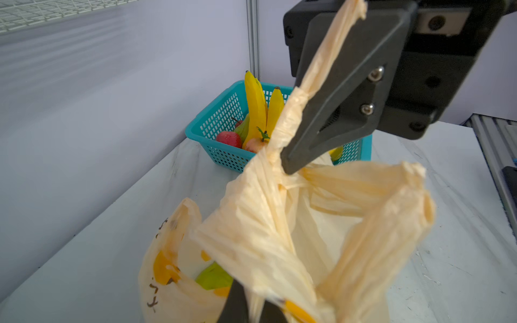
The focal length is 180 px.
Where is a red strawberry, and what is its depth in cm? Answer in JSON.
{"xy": [227, 137], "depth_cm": 39.8}
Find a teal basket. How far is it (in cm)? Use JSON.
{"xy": [212, 121], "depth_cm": 44.6}
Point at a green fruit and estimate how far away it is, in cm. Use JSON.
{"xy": [243, 128], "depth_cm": 44.4}
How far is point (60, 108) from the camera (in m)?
0.30
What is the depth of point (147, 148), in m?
0.46
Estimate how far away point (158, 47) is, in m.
0.41
